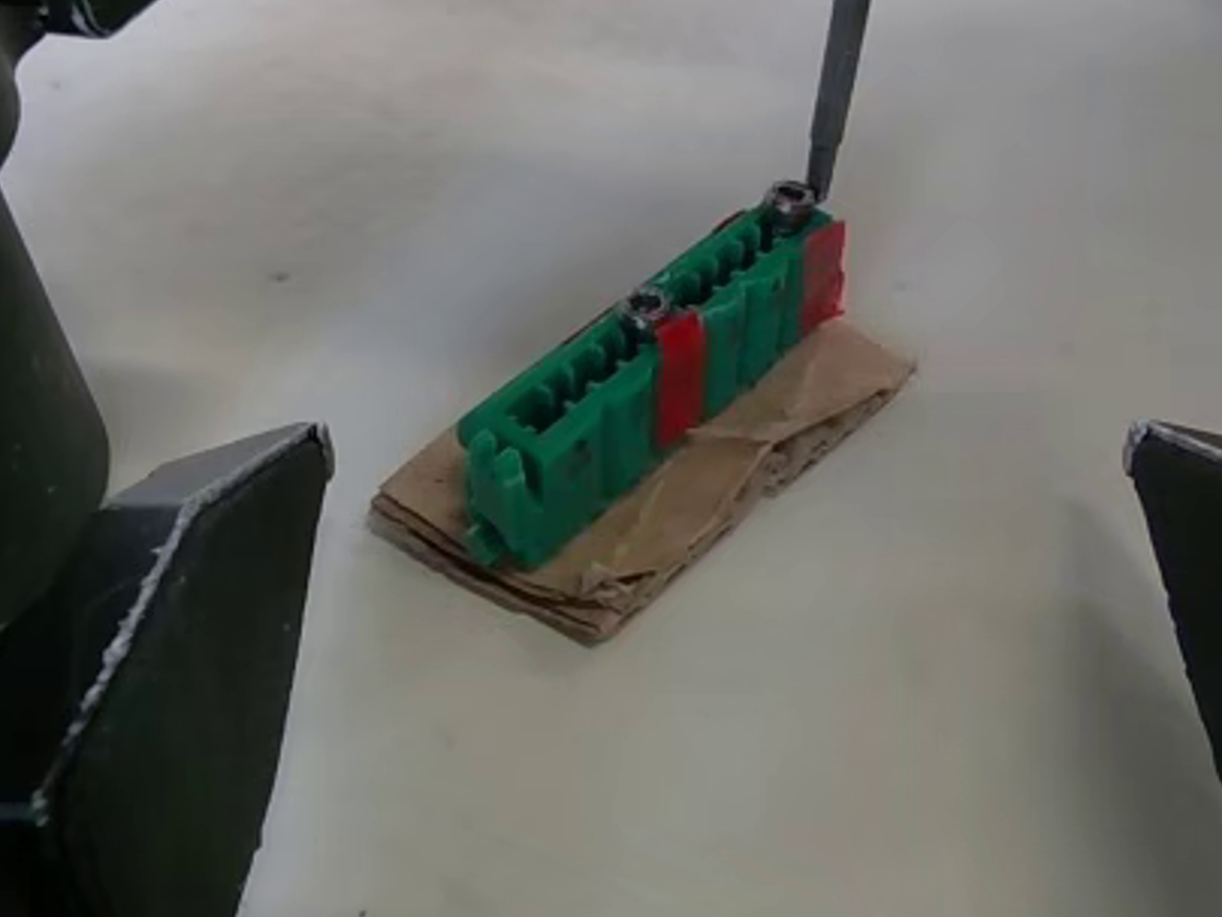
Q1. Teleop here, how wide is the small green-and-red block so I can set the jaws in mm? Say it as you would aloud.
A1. fourteen millimetres

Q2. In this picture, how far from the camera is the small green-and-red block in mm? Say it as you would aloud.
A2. one hundred four millimetres

